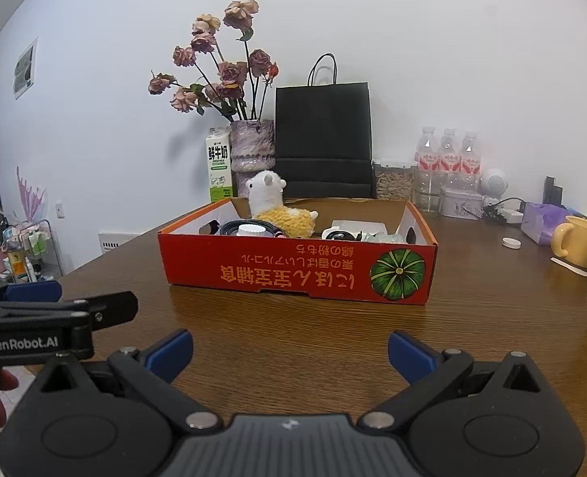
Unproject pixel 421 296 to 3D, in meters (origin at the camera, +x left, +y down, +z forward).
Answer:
(-0.141, 0.062, 0.304)

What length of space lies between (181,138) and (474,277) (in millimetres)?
997

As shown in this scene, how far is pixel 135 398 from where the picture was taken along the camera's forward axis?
2.51 inches

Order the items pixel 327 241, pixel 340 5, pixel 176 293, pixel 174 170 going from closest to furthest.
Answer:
pixel 327 241, pixel 176 293, pixel 340 5, pixel 174 170

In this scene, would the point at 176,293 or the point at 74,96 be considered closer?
the point at 176,293

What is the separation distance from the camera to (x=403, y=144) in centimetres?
78.8

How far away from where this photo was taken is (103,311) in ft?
0.441

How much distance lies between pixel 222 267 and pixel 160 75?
72.1cm

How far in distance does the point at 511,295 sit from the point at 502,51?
0.763m

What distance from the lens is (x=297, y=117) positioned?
2.474ft

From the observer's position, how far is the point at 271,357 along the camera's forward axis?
0.244 meters

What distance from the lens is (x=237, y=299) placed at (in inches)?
13.43

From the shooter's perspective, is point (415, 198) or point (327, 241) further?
point (415, 198)

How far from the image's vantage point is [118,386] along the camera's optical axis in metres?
0.072

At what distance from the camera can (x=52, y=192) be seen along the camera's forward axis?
1.333 m

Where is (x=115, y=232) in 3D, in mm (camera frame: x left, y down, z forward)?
(838, -41, 1244)

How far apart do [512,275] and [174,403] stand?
1.536ft

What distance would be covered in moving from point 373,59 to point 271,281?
0.733 meters

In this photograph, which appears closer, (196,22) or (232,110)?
(196,22)

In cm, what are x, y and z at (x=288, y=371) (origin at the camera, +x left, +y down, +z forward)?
(0.4, 10.7, 22.7)

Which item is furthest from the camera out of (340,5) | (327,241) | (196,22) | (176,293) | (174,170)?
(174,170)

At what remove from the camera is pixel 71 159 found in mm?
1206

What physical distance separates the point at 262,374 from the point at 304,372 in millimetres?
34
